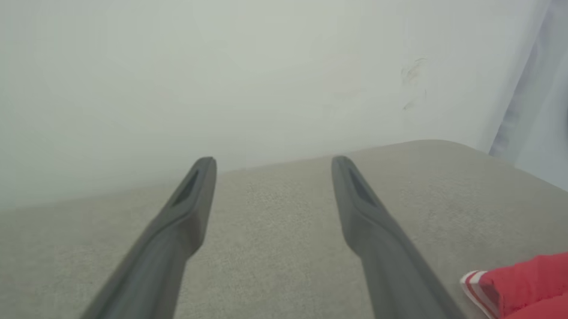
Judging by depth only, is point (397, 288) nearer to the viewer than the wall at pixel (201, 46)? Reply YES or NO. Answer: YES.
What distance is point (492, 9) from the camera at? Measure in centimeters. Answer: Somewhere near 77.0cm.
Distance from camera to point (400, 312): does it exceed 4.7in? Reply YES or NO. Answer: NO.
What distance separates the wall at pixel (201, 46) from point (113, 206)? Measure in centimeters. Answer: They're about 29.4cm apart.
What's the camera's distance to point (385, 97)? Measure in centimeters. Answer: About 73.5cm from the camera.
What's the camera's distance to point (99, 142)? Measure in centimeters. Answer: Close to 49.1cm.
